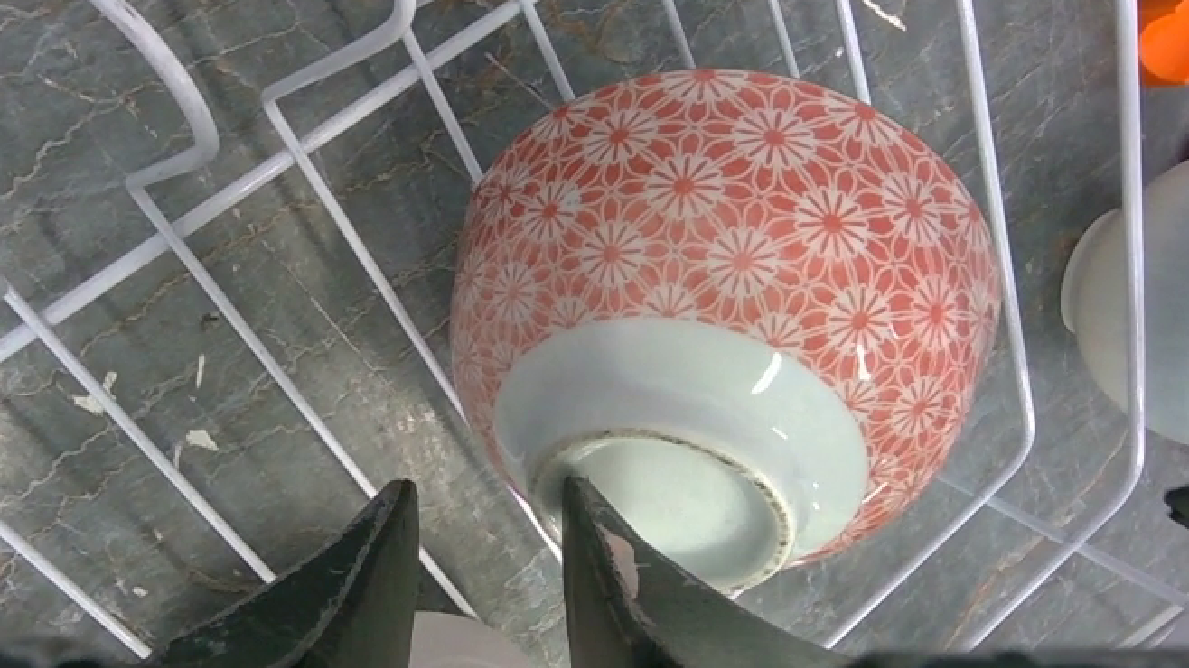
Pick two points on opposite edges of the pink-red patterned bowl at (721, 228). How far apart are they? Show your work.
Physical span ≈ 9.7 cm
Edges: (464, 226), (968, 407)
Span in the image = √((968 − 464)² + (407 − 226)²) = 536 px
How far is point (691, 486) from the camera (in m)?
0.14
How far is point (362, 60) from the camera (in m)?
0.18
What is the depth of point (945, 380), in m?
0.13
